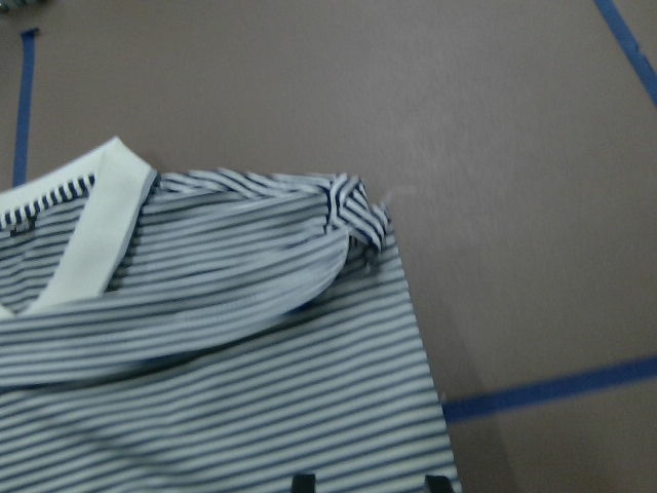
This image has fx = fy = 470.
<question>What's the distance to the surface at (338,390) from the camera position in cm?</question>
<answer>It's about 23.4 cm away.</answer>
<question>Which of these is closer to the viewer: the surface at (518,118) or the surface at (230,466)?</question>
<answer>The closer one is the surface at (230,466).</answer>
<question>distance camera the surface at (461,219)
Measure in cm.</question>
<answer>Somewhere near 26.2 cm.</answer>
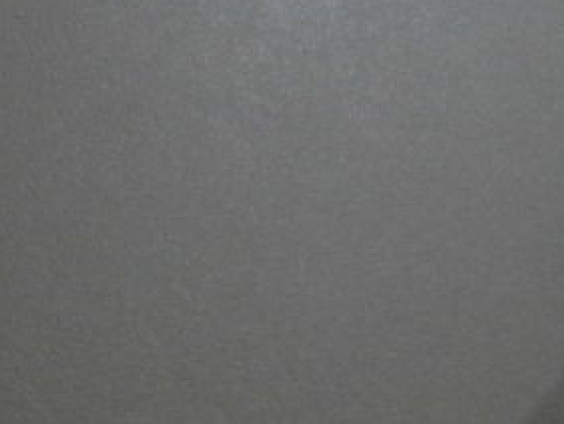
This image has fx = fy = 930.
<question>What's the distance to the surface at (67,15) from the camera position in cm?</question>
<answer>It's about 18.2 cm away.</answer>
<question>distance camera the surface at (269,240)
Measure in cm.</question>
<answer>Somewhere near 18.8 cm.</answer>
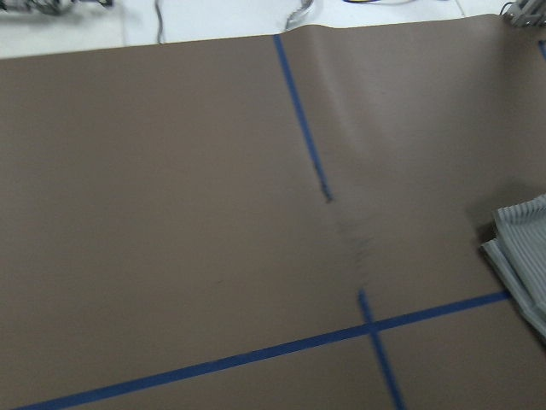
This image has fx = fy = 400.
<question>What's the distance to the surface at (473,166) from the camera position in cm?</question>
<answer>It's about 49.8 cm away.</answer>
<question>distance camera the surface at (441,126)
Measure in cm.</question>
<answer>Somewhere near 51.8 cm.</answer>
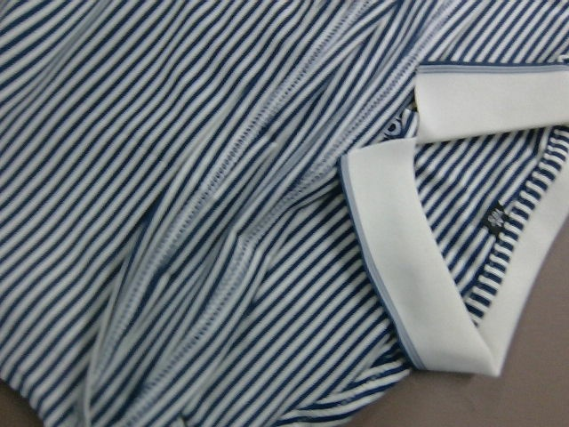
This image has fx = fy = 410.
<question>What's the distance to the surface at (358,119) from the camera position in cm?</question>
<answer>It's about 23.0 cm away.</answer>
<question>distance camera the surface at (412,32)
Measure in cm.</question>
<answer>Somewhere near 24.2 cm.</answer>
